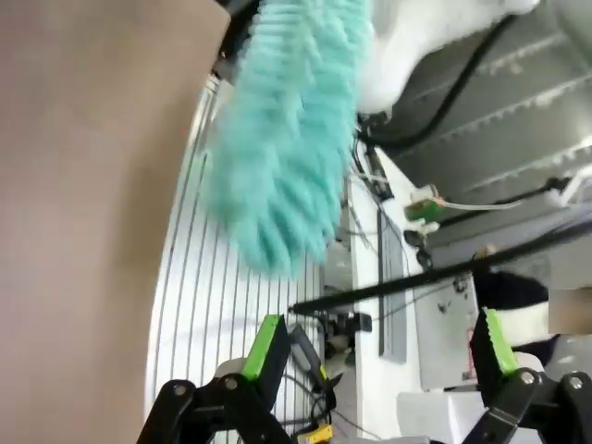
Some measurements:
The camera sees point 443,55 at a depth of 315.0cm.
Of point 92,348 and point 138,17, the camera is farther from point 138,17.
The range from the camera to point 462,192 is 278.4cm.
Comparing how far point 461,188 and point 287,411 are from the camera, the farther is point 461,188.
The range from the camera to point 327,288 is 86.1cm.
